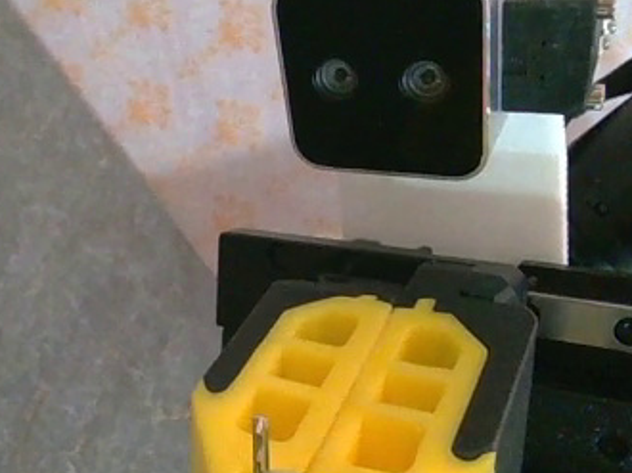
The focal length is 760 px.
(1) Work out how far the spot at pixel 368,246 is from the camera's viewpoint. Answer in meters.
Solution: That's 0.170m.
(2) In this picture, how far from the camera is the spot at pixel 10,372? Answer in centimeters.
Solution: Looks like 44.1cm.
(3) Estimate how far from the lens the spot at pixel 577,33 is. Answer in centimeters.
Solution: It's roughly 14.4cm from the lens.
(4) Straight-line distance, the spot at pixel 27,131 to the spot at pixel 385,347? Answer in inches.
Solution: Around 21.2in, point to point.
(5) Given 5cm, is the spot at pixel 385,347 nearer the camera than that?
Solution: Nope
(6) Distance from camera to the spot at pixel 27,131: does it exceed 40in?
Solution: Nope
